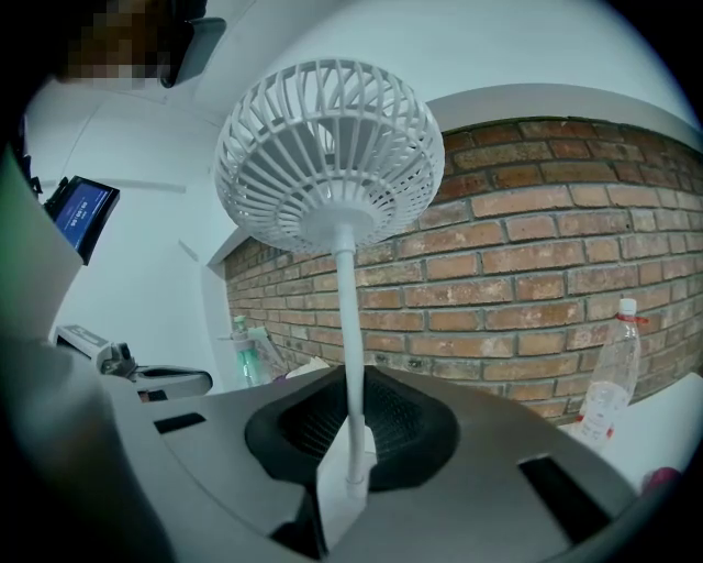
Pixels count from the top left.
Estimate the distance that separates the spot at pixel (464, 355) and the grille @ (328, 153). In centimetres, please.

Around 42.2 centimetres.

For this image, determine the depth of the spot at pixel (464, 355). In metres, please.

About 0.314 metres from the camera.

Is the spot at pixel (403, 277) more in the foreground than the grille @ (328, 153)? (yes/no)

no

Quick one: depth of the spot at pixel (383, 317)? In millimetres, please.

Close to 421 millimetres.

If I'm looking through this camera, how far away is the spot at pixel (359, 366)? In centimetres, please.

It's 9.6 centimetres away.

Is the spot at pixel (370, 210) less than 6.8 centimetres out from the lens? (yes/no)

no

